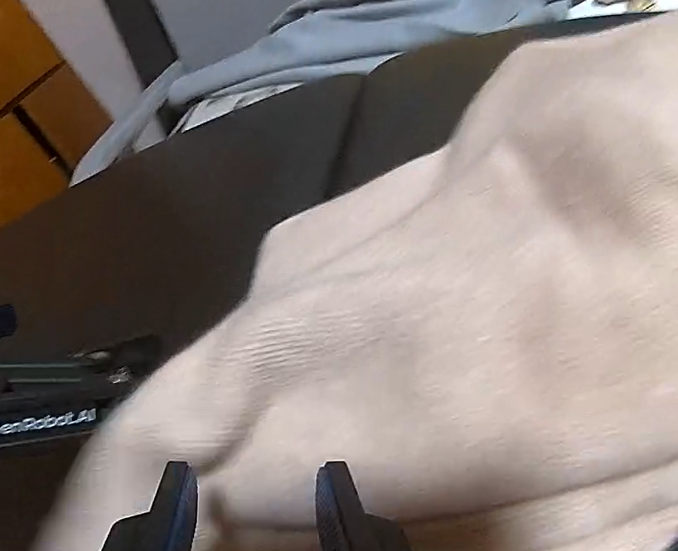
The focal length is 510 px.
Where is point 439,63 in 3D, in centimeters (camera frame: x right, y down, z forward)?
(10.3, -20.7, 46.2)

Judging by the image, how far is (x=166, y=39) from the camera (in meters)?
1.11

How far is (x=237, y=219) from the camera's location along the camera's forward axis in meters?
0.40

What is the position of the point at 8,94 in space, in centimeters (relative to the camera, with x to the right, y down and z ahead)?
(-92.1, -56.1, 119.0)

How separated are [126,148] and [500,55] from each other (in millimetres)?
719

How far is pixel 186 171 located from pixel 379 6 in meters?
0.49

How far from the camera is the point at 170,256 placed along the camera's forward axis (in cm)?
40.7

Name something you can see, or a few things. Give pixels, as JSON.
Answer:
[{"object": "garment", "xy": [557, 290]}]

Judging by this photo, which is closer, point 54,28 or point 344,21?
point 344,21

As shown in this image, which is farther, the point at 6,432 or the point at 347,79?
the point at 347,79

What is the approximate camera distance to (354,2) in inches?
32.18

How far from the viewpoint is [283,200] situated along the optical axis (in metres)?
0.39

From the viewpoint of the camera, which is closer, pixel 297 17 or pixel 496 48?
pixel 496 48

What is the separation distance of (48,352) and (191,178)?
227 millimetres

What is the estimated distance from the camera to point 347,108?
0.47 m

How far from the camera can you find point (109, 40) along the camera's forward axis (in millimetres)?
1352

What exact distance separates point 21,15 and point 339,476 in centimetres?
175.7

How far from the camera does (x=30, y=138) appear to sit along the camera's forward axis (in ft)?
3.98
